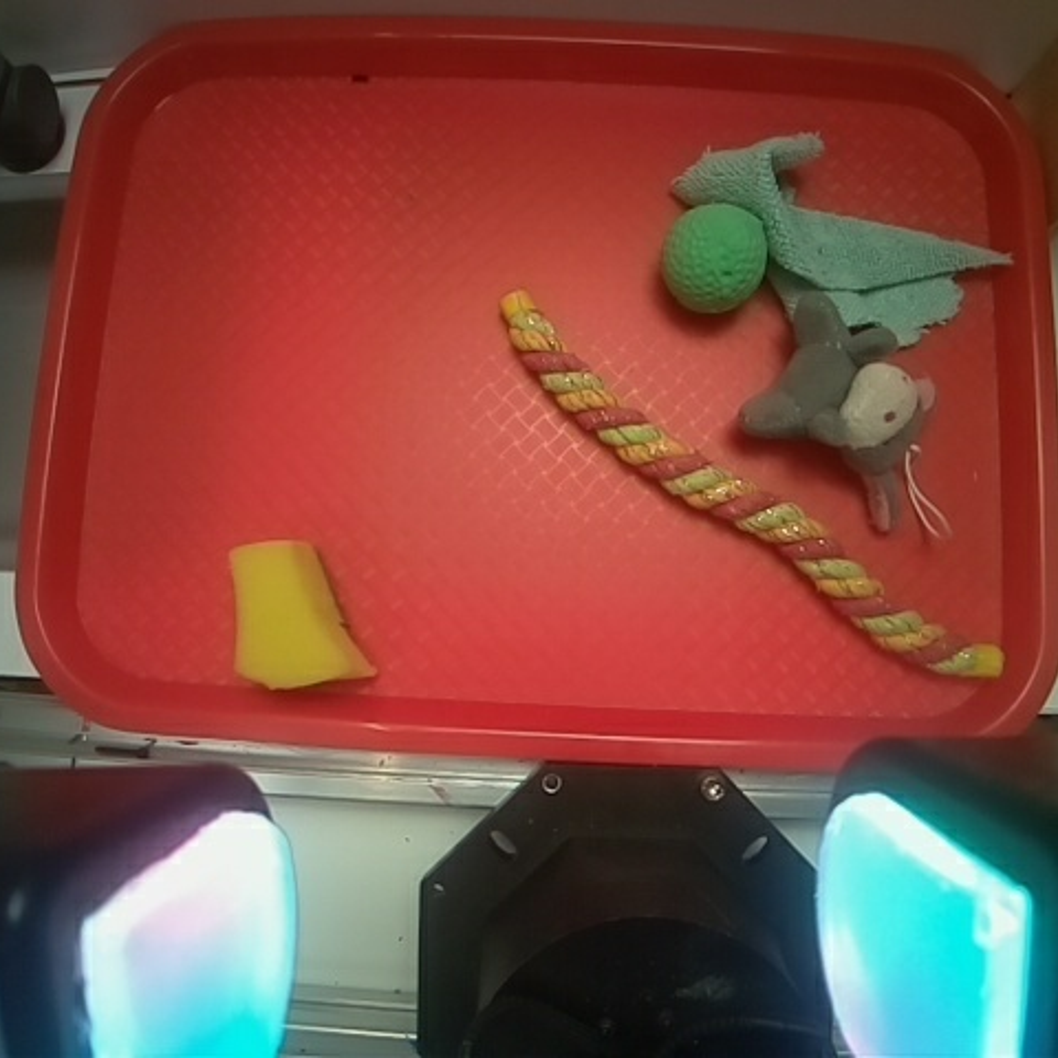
Query: Find the distance between the red tray located at 303,267 and the camera.
Result: about 30.8 cm
Query: How broad is the green ball located at 715,256?
Result: about 3.8 cm
Query: Compute the depth of the pale green cloth located at 834,230 in camera coordinates.
Result: about 28.9 cm
Query: What's the distance from my viewpoint to the yellow sponge located at 294,622?
Result: about 26.0 cm
Query: Measure the straight-line distance from the red tray located at 303,267 to the green ball located at 715,256.
Result: about 17.2 cm
